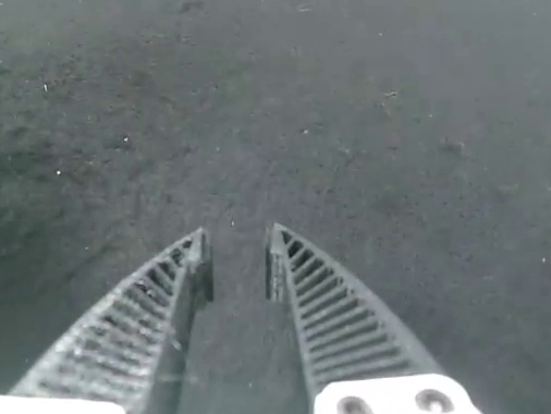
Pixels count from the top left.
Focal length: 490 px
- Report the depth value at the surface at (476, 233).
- 23.0 centimetres
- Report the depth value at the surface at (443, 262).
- 22.1 centimetres
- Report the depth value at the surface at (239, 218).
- 22.4 centimetres
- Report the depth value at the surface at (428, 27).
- 30.8 centimetres
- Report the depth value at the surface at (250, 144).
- 24.7 centimetres
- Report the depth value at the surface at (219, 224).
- 22.1 centimetres
